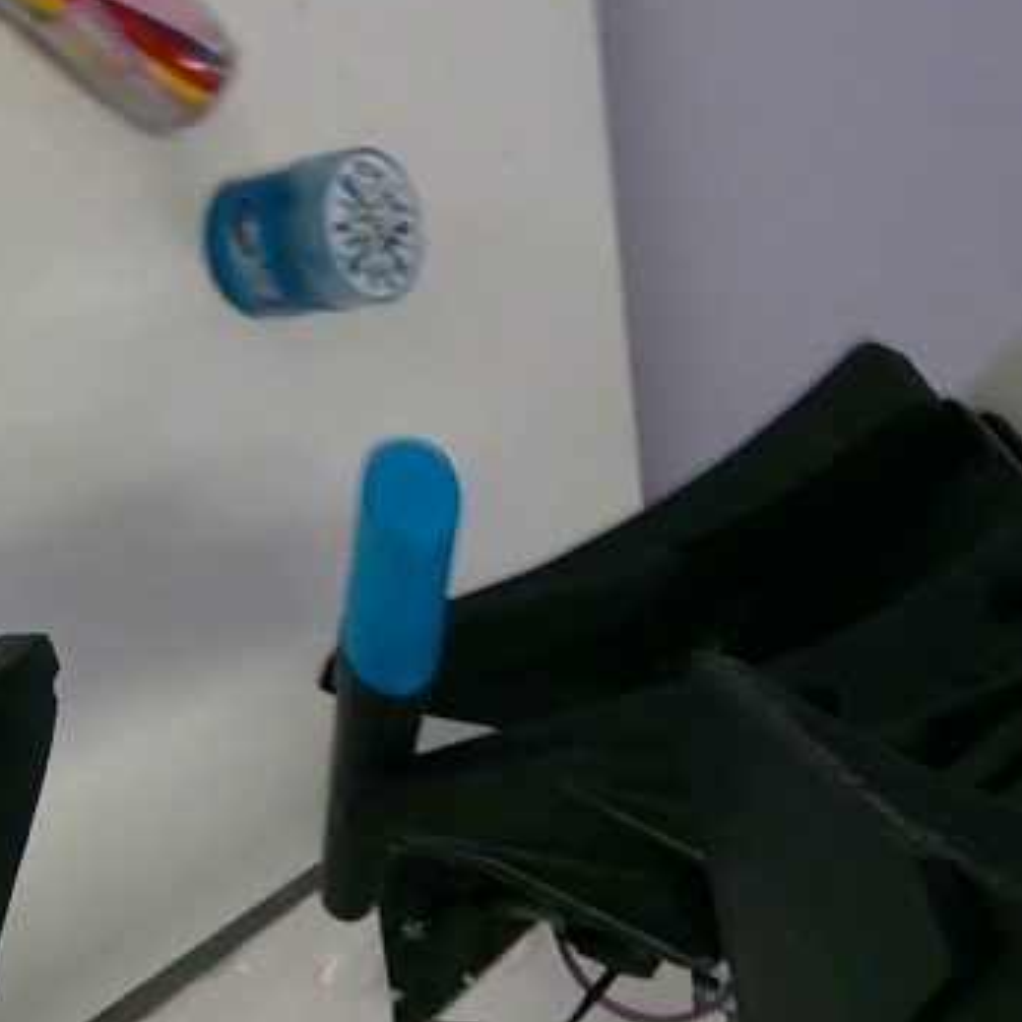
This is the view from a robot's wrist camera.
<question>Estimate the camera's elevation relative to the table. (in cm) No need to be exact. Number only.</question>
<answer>38</answer>
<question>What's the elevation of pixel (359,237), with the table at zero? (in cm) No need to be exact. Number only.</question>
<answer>7</answer>
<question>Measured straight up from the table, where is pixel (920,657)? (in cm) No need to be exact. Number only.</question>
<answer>33</answer>
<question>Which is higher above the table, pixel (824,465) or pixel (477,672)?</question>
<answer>pixel (824,465)</answer>
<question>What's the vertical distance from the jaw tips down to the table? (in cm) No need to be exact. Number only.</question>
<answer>28</answer>
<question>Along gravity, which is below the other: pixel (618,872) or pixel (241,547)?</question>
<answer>pixel (241,547)</answer>
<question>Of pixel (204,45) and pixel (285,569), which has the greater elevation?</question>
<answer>pixel (204,45)</answer>
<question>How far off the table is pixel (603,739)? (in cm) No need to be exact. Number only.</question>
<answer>28</answer>
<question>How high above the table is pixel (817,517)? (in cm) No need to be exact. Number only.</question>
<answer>30</answer>
